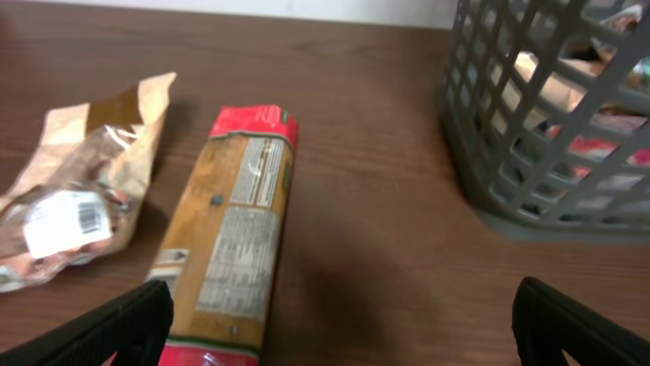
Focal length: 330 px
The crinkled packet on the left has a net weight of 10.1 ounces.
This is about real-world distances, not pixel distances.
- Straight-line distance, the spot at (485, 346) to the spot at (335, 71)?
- Around 367 mm
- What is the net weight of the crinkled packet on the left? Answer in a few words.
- 10.1 ounces
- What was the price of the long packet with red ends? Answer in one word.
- Unknown
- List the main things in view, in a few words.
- two packets, grey basket, brown table, black gripper fingers
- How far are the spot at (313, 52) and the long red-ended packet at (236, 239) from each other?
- Around 350 mm
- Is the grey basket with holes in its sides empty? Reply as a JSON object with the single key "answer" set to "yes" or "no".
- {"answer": "no"}
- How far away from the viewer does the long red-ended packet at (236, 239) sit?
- Around 236 mm
